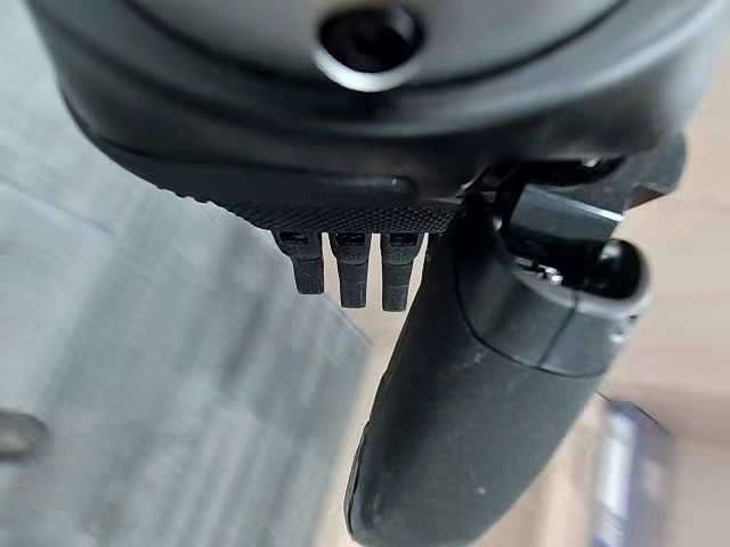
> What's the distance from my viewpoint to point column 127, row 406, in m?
0.545 m
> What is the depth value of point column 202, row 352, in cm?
61.6 cm
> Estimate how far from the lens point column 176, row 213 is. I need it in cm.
59.0 cm
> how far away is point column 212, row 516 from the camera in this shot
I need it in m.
0.625 m
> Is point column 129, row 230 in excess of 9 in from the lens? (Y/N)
Y
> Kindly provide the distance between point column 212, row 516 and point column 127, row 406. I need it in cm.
25.8 cm
